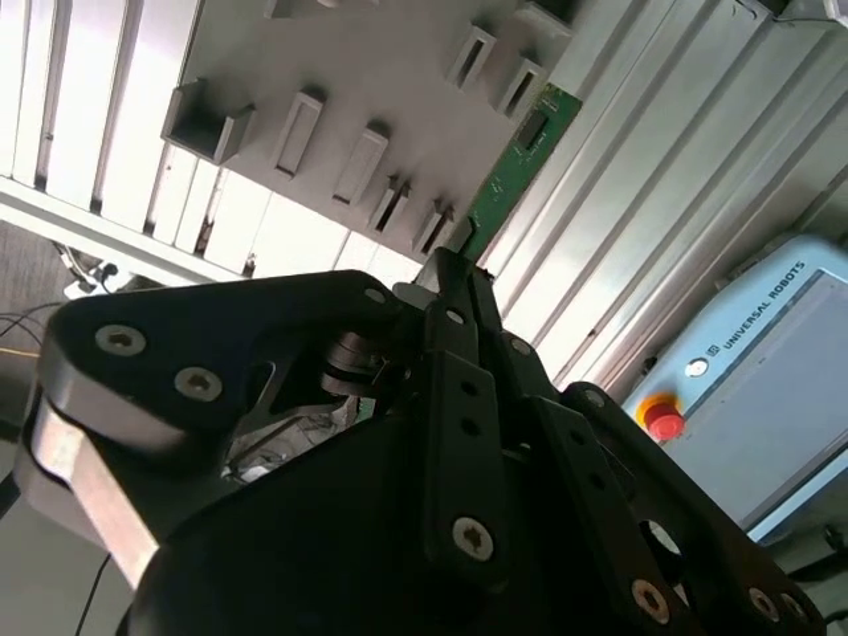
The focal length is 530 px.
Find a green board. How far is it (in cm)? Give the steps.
Location: (554, 109)
Edge pixels: (462, 254), (565, 93)
Span in the image = √((565 - 462)² + (254 - 93)²) = 191 px
Actual span ≈ 5.6 cm
Depth = focal length · actual span / span in the image = 530 · 5.6 / 191 = 15.5 cm
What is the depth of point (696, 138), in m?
0.36
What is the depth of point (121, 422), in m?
0.07
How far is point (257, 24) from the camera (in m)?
0.32
